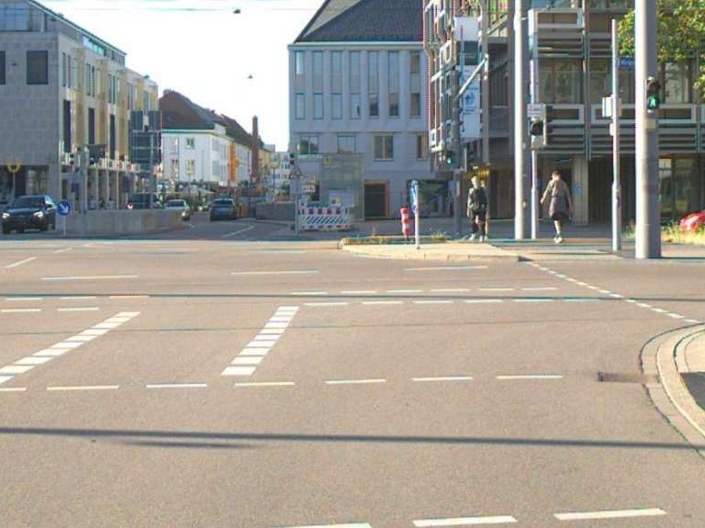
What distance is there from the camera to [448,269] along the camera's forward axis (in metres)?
25.1

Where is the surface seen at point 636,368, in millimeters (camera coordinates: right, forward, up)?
(2375, 12222, -838)

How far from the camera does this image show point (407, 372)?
12054mm

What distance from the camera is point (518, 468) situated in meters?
7.98

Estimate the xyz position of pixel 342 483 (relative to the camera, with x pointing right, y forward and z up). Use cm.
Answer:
(-5, 772, -108)

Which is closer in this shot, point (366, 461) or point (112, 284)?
point (366, 461)

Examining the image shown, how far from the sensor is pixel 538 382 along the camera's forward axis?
1152cm

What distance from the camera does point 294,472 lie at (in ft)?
26.0

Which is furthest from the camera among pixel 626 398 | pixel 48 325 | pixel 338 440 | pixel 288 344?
pixel 48 325

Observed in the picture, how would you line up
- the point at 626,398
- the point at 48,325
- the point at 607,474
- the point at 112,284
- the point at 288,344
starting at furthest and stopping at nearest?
the point at 112,284 > the point at 48,325 > the point at 288,344 > the point at 626,398 > the point at 607,474

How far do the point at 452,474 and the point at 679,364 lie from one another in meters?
5.20

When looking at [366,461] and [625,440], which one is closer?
[366,461]

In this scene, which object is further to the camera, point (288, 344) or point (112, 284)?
point (112, 284)

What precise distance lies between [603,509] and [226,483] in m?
1.97

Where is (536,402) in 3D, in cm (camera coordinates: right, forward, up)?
(132, 1049, -94)

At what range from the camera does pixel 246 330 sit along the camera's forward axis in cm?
1588

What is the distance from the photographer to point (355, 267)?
2613 centimetres

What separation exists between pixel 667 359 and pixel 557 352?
1003mm

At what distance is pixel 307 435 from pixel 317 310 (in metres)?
8.96

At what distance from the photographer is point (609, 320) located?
16702mm

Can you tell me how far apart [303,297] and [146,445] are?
11313 millimetres

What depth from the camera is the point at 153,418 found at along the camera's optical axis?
9.73 m

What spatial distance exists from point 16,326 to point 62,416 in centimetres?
680
